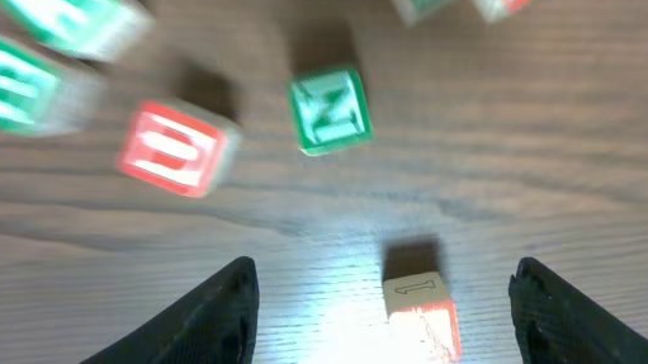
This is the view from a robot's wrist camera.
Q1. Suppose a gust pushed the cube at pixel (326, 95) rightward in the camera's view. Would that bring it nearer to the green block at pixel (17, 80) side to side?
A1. no

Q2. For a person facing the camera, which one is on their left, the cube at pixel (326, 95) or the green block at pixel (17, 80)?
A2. the cube

